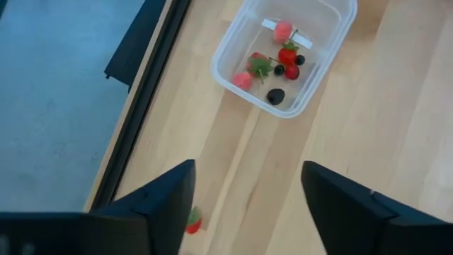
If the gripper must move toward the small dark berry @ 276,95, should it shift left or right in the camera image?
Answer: Right.
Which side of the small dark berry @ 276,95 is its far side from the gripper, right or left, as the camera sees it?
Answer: Right.
